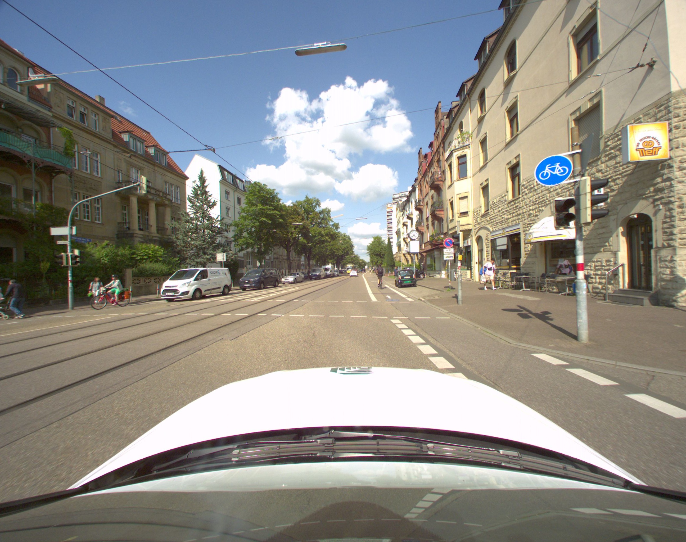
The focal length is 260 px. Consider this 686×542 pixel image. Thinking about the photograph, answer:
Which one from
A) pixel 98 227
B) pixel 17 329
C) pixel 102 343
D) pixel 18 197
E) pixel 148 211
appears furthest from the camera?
pixel 148 211

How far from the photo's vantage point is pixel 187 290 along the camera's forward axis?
14754 millimetres

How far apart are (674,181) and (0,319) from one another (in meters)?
24.3

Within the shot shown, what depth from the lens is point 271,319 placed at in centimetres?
803

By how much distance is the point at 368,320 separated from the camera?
7.58 meters

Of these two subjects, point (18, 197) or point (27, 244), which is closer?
point (27, 244)

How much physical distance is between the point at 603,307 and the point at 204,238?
97.2 feet

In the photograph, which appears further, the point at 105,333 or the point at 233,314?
the point at 233,314

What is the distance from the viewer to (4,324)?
9.43 metres

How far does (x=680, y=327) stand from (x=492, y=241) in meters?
13.2

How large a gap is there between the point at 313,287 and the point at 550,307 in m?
17.4

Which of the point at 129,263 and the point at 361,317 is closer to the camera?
the point at 361,317

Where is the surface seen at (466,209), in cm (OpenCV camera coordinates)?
(990, -494, 2141)

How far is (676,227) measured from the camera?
7.05 metres

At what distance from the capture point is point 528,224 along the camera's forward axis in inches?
533

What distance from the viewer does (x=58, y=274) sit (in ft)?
54.0

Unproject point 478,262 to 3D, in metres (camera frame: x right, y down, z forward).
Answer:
(10.49, -0.56, 20.67)

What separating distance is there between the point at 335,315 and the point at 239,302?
6492 millimetres

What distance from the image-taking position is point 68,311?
1254 centimetres

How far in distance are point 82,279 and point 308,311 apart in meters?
17.7

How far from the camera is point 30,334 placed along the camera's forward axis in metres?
6.93

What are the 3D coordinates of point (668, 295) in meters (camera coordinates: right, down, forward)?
(9.05, 0.73, 7.24)

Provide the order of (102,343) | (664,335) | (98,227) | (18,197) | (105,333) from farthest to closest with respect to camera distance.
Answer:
1. (98,227)
2. (18,197)
3. (105,333)
4. (102,343)
5. (664,335)
